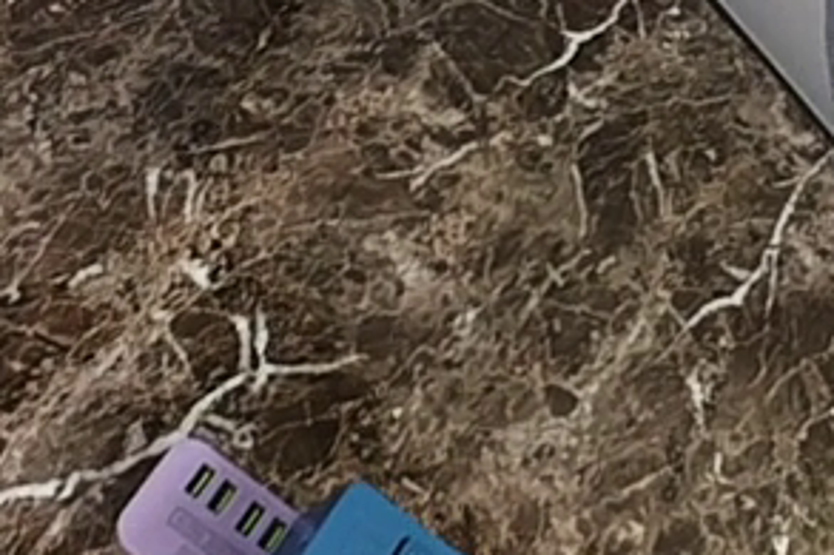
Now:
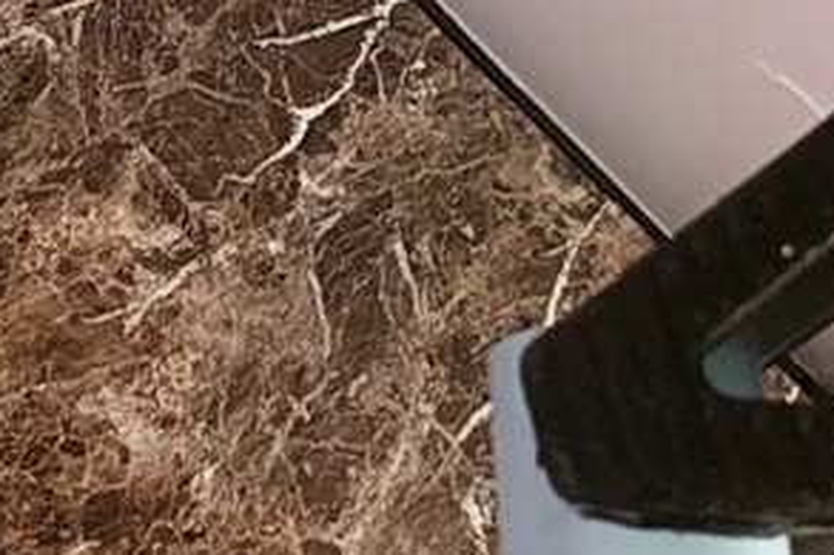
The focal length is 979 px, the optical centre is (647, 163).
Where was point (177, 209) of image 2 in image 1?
[462, 97]
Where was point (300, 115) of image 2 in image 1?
[571, 37]
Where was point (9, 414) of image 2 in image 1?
[303, 240]
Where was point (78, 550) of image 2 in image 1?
[349, 360]
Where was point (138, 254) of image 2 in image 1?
[426, 129]
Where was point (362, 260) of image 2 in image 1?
[618, 163]
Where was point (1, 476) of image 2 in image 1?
[289, 289]
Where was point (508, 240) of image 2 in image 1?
[744, 167]
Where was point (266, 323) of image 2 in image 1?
[532, 200]
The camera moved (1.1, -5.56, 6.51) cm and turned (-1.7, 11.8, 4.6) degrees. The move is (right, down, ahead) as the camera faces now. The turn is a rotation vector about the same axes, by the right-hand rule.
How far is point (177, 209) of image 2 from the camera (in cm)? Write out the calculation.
Match in image 1: (462, 97)
Lens distortion: too large to triangulate
Depth by eye ≈ 39.5 cm
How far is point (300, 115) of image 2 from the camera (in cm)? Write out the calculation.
Match in image 1: (571, 37)
Lens distortion: too large to triangulate
Depth by eye ≈ 46.7 cm
